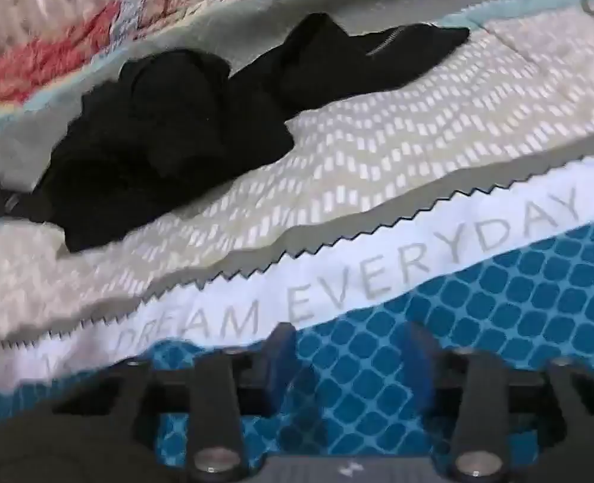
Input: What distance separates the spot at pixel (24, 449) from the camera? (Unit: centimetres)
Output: around 5.7 centimetres
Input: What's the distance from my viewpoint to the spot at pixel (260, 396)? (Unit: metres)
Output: around 0.095 metres
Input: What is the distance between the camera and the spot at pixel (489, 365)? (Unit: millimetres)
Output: around 88 millimetres
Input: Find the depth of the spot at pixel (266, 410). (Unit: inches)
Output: around 3.8 inches
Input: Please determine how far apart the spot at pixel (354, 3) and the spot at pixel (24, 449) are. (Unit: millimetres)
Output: around 608 millimetres
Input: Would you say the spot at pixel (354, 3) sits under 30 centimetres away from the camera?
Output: no
